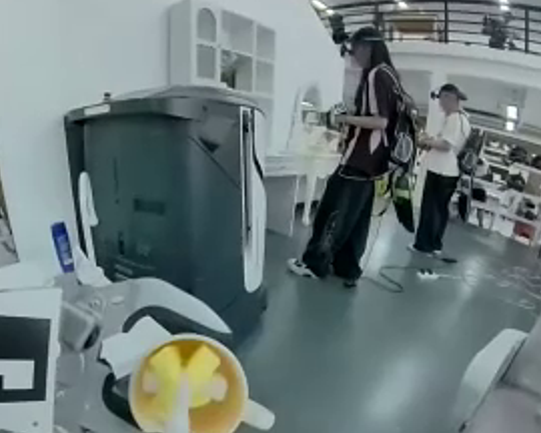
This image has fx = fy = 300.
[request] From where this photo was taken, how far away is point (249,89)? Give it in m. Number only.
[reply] 2.6
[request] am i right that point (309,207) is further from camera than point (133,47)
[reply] Yes
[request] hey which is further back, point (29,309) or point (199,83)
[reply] point (199,83)
